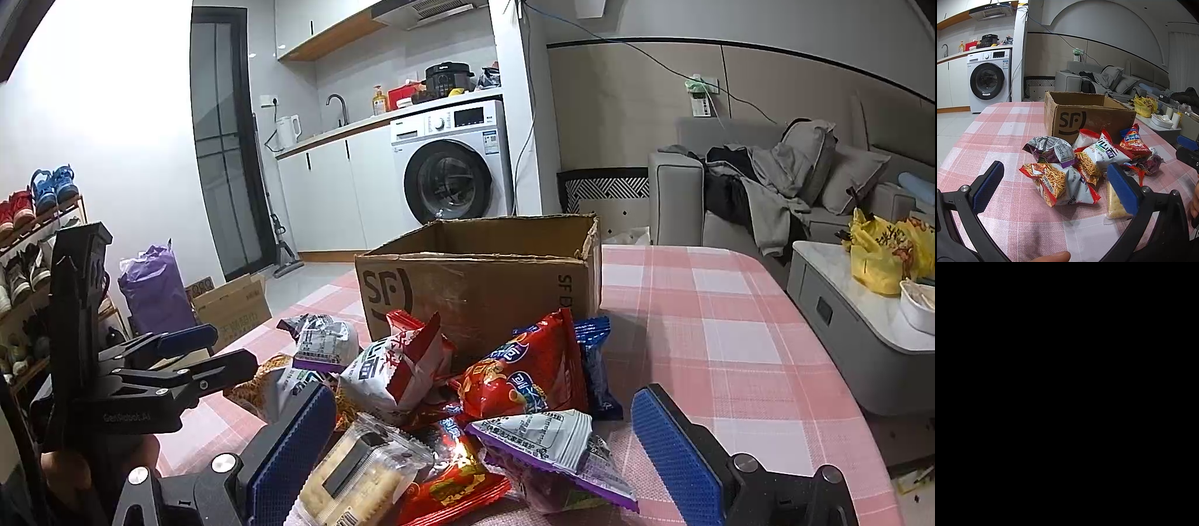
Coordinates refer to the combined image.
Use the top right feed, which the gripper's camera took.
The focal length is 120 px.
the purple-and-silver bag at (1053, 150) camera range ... 23 cm.
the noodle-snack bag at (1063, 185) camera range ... 17 cm.
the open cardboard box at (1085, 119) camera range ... 31 cm.
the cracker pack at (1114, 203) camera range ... 19 cm.
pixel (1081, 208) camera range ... 21 cm.
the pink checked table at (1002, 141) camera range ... 35 cm.
